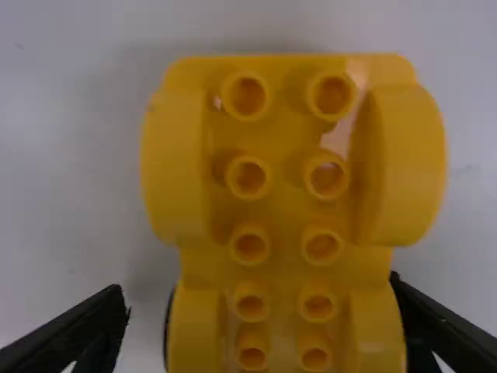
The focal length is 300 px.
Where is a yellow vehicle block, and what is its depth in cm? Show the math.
Position in the image: (284, 155)
Endpoints: (147, 213), (437, 213)
Span in the image = 437 − 147 = 290 px
True span ≈ 5.7 cm
Distance = focal length × true span ÷ span in the image = 300 × 5.7 ÷ 290 = 5.9 cm
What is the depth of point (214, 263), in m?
0.07
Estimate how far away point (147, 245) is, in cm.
9.6
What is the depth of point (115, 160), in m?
0.09
